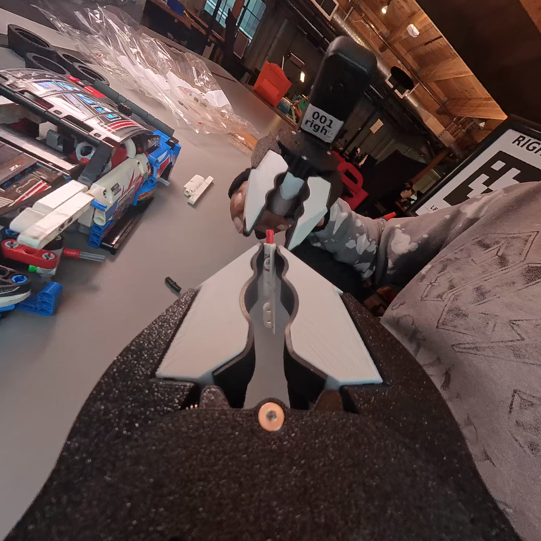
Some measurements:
Q1. Please tell me the depth of the point at <537, 349> as seen from the camera. Measure in centimetres. Leave out the unit.
A1. 17.4

Q2. How far apart are the point at <255, 46> and the point at <55, 233> in real space, point to point in centimetres? Leave out the unit.
A2. 638.4

Q3. How far away does the point at <403, 381> sit from the point where this was shot in centimetres? Leave out the unit.
A3. 6.3

Q4. Between the point at <499, 11> and the point at <255, 46>, which is at greater depth?
A4. point at <255, 46>

Q5. closer one? the point at <55, 233> / the point at <483, 81>
A5. point at <55, 233>

Q6. So how far away from us is the point at <15, 510> in this picture in centimetres? Leave out the unit.
A6. 9.0

Q7. Report the point-to-point distance between the point at <483, 81> and the point at <403, 381>. Measure in centimetres. Leave out the unit.
A7. 469.4

Q8. distance from the point at <499, 11> to the point at <15, 510> in centimetres? Leave out the unit.
A8. 471.9

